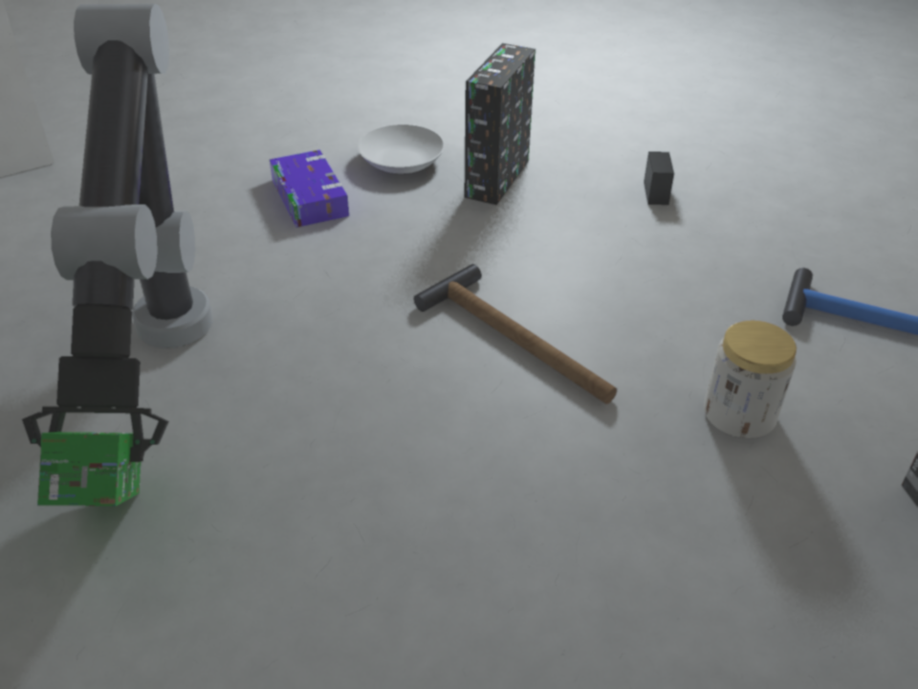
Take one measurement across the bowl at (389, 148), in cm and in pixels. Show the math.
True size ~ 15.1 cm
Endpoints: (358, 148), (444, 148)
Size in pixels = 444 - 358 = 86 px
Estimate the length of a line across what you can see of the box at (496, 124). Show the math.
True size ~ 25.5 cm
Endpoints: (492, 203), (501, 43)
Size in pixels = sqrt((501 - 492)**2 + (203 - 43)**2) = 160 px
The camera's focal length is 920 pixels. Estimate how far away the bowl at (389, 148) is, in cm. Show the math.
Depth = focal length * true size / size in pixels = 920 * 15.1 / 86 = 161.5 cm
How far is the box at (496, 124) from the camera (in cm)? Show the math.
Depth = focal length * true size / size in pixels = 920 * 25.5 / 160 = 146.6 cm
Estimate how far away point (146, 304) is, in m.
1.25
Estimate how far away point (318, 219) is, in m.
1.48
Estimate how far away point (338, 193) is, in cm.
147.3
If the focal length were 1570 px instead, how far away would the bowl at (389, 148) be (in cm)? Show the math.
Depth = focal length * true size / size in pixels = 1570 * 15.1 / 86 = 275.7 cm
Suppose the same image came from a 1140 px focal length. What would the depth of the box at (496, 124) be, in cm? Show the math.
Depth = focal length * true size / size in pixels = 1140 * 25.5 / 160 = 181.7 cm
